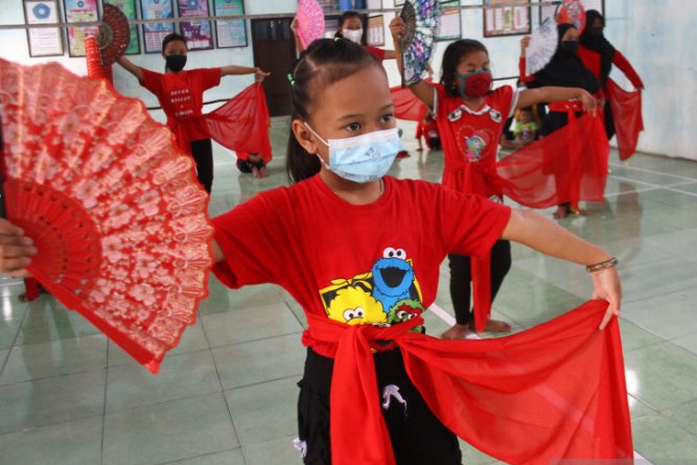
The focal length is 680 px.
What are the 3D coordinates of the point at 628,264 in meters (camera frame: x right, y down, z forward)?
(1.73, 0.20, 4.21)

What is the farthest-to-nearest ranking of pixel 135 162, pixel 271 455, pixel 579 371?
pixel 271 455 → pixel 579 371 → pixel 135 162

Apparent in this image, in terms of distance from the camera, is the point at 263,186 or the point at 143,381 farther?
the point at 263,186

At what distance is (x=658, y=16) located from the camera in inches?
292

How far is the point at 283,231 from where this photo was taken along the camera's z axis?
53.2 inches

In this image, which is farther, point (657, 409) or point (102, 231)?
point (657, 409)

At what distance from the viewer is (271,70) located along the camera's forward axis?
14786 millimetres

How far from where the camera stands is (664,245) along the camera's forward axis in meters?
4.56

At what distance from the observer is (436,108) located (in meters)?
3.13

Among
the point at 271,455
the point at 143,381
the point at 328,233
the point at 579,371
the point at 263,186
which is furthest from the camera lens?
the point at 263,186

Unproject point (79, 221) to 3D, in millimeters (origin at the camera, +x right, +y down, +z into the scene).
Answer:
(-412, -18, 1045)

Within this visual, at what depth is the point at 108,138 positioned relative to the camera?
1026mm

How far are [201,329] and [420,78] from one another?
176 centimetres

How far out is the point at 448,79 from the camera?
10.2 ft

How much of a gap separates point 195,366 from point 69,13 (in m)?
12.0

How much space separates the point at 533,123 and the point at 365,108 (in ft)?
25.5

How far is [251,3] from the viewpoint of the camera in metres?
14.4

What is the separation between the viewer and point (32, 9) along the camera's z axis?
13.0m

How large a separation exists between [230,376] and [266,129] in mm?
3683

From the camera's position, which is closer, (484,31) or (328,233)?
(328,233)

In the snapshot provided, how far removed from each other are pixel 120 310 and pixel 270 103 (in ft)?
42.2

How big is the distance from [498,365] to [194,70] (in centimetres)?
440

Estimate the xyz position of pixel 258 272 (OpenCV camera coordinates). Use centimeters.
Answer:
(-18, 8, 133)
